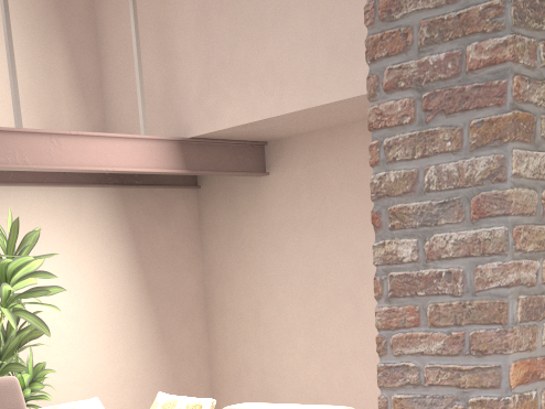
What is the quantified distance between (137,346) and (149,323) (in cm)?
20

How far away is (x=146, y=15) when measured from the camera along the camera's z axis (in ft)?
22.7

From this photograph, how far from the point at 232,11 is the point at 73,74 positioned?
130cm

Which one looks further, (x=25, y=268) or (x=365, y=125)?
(x=365, y=125)

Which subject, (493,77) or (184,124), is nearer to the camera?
(493,77)

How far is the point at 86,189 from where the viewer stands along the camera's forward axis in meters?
6.94

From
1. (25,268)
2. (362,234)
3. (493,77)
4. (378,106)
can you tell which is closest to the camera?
(493,77)

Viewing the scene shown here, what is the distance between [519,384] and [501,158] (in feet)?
1.65

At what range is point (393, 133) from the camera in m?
2.61

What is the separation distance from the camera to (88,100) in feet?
23.5

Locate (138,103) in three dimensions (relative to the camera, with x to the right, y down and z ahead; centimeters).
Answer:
(-80, -57, 646)

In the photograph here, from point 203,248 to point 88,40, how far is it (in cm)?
154

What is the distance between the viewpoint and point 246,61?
6.30 metres

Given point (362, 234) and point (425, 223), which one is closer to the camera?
point (425, 223)

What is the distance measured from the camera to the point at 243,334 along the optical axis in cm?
729

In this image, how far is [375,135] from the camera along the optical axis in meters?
2.65

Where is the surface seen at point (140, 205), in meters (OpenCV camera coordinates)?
(-0.91, 0.01, 7.24)

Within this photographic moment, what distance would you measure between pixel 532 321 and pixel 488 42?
612 millimetres

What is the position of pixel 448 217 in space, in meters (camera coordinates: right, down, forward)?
(0.41, 0.03, 2.49)

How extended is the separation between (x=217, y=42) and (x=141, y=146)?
2.38ft

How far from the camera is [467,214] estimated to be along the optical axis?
8.06 feet

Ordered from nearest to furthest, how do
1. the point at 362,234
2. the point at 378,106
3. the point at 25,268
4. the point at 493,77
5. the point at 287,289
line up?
the point at 493,77 → the point at 378,106 → the point at 25,268 → the point at 362,234 → the point at 287,289

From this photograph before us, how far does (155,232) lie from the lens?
7.31 metres
